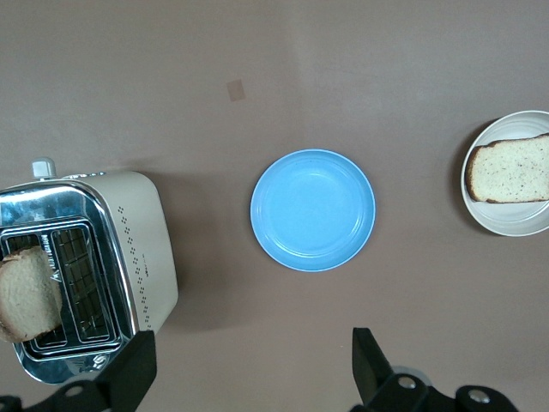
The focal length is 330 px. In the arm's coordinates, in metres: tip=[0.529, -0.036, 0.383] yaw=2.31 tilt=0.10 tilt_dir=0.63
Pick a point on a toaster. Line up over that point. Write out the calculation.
Toaster: at (98, 223)
Spot straight below the gripper: (273, 202)
Offset right in the picture: about -0.193 m
Offset up in the picture: about 0.009 m (measured parallel to the ground, though from here the point appears below the landing spot)
Picture right, in the arm's axes = (cos(yaw), sin(yaw)) = (cos(2.31), sin(2.31)) = (-0.674, 0.739)
Picture up, in the arm's axes = (-sin(yaw), cos(yaw)) = (-0.739, -0.674)
Move = offset right * picture right + offset up * picture up = -0.193 * (-0.674, 0.739) + 0.009 * (-0.739, -0.674) = (0.123, -0.149) m
New position = tip + move = (0.529, -0.036) + (0.123, -0.149) = (0.652, -0.185) m
Length of the move = sqrt(0.123^2 + (-0.149)^2) = 0.193 m
Lined up before moving (within 0.02 m)? 0.193 >= 0.02, so no
